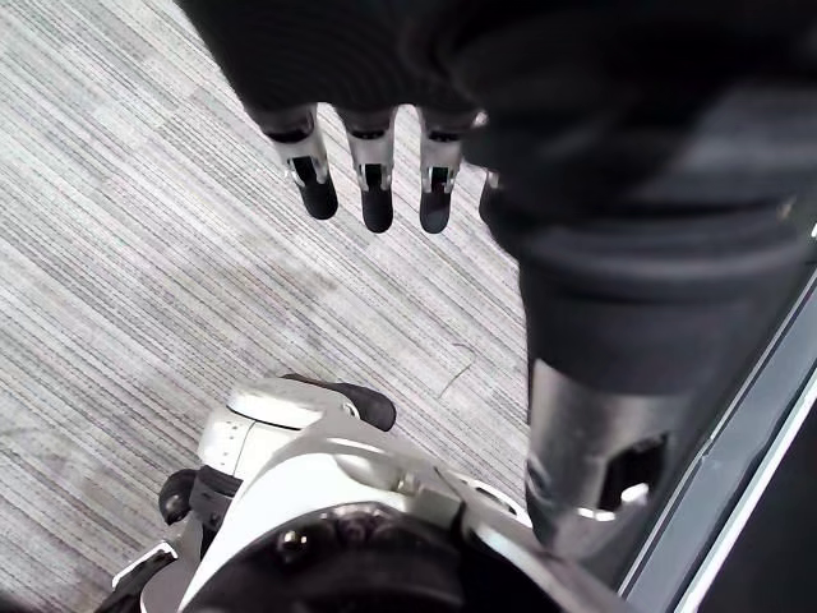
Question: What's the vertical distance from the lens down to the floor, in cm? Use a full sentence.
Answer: The camera is 61cm above the floor.

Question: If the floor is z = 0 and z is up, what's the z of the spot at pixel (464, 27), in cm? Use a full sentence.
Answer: The spot at pixel (464, 27) is 56cm above the floor.

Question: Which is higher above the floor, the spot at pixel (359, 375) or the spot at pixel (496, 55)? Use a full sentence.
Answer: Of the spot at pixel (359, 375) and the spot at pixel (496, 55), the spot at pixel (496, 55) is higher.

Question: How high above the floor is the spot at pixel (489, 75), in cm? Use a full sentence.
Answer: Measured up from the floor, the spot at pixel (489, 75) is at 56cm.

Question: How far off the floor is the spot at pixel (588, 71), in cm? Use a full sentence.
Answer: The spot at pixel (588, 71) is 57cm above the floor.

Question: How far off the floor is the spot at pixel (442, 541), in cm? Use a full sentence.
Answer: Measured up from the floor, the spot at pixel (442, 541) is at 50cm.

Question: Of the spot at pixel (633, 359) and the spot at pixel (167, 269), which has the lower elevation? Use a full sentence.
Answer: The one that's lower is the spot at pixel (167, 269).

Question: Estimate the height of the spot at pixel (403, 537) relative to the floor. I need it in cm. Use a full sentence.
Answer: Relative to the floor, the height of the spot at pixel (403, 537) is 50cm.

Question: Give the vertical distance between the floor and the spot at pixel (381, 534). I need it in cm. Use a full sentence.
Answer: Relative to the floor, the height of the spot at pixel (381, 534) is 50cm.

